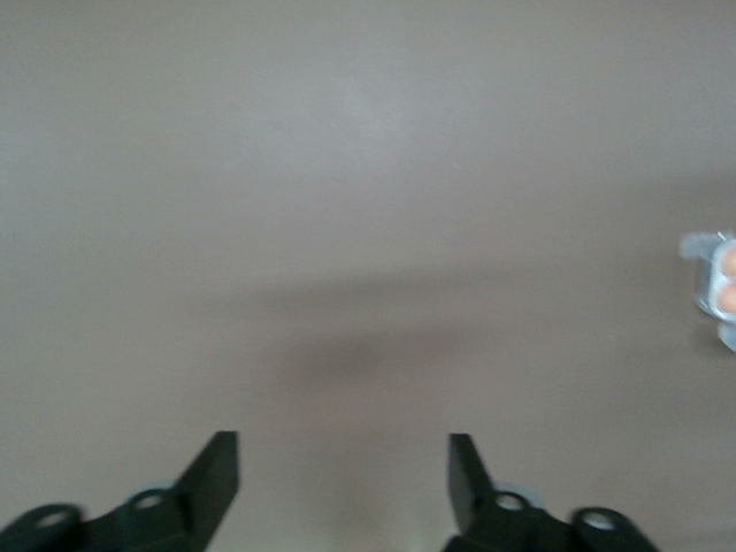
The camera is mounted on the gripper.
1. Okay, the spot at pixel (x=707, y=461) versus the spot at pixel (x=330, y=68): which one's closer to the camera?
The spot at pixel (x=330, y=68)
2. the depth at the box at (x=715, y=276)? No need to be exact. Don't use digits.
Fifty-six centimetres
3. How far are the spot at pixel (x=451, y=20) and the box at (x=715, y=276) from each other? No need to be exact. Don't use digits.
Forty-six centimetres
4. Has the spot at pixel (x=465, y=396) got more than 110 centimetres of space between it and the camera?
No
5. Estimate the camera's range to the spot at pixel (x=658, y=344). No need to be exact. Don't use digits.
Fifty-nine centimetres
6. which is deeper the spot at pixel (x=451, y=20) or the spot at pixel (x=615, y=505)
The spot at pixel (x=615, y=505)
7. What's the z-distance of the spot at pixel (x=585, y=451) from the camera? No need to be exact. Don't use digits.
Sixty-two centimetres
